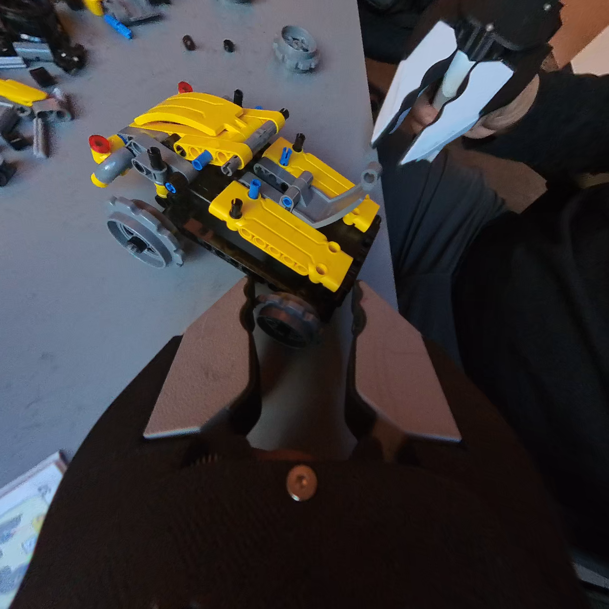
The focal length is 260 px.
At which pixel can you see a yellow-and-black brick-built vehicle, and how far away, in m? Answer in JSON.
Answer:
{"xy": [250, 197], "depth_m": 0.126}

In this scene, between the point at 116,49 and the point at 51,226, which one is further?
the point at 116,49

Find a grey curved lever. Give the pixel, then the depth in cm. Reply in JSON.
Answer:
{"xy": [342, 201], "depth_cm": 12.4}

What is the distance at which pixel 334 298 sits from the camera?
0.134 meters

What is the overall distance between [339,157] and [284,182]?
93 mm

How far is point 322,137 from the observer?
0.204m

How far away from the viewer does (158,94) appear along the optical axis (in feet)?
0.564

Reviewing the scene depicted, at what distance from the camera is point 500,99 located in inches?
7.30

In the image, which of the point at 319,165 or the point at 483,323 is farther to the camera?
the point at 483,323

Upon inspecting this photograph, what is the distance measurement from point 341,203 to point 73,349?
0.146 metres

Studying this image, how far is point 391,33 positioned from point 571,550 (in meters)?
1.083

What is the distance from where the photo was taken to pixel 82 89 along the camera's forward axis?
15.7cm

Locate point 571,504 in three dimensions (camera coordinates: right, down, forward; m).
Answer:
(0.224, 0.168, 0.215)

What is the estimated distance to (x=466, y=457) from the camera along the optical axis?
58 millimetres

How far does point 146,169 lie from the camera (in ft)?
0.392

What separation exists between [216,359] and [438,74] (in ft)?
0.870

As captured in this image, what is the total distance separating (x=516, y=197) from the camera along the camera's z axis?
4.247 feet

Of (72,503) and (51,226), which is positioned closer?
(72,503)

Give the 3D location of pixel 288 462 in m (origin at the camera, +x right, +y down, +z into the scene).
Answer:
(-0.003, 0.033, 0.053)
